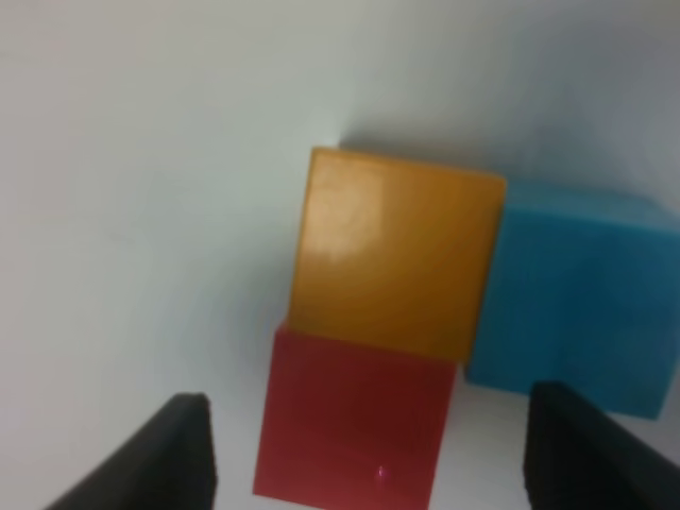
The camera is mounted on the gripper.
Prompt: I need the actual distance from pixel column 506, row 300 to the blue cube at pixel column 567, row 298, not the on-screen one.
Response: Close to 1.2 cm.

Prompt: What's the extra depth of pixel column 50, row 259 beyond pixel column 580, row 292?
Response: Around 6.6 cm, I think.

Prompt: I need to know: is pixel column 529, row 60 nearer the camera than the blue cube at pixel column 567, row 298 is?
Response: no

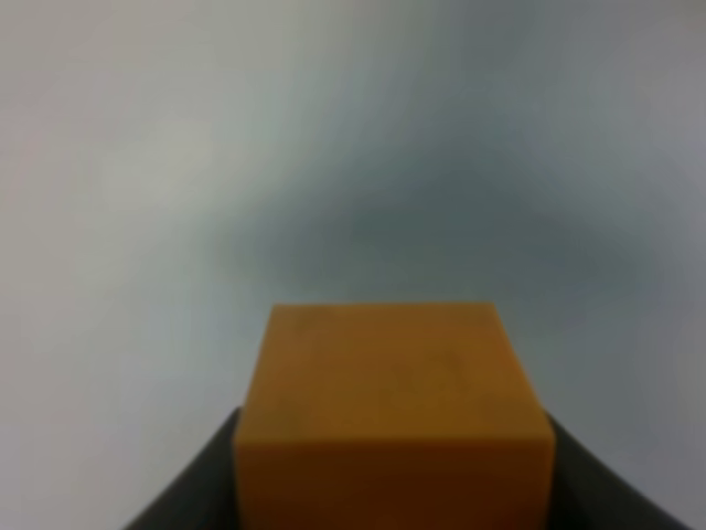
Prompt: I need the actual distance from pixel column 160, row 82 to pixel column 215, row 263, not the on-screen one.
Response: Close to 6.0 cm.

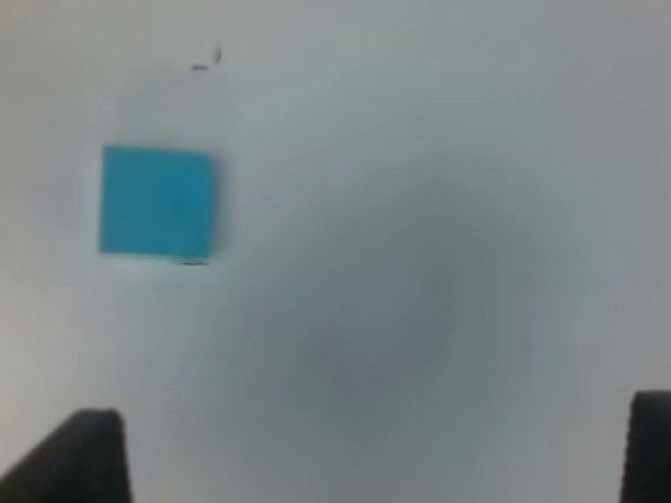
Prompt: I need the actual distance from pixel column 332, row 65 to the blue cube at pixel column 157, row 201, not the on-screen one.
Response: Close to 11.3 cm.

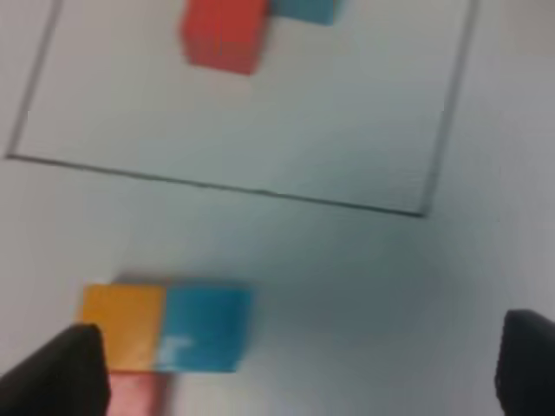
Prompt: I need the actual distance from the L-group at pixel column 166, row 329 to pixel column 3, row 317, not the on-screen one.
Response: Close to 11.4 cm.

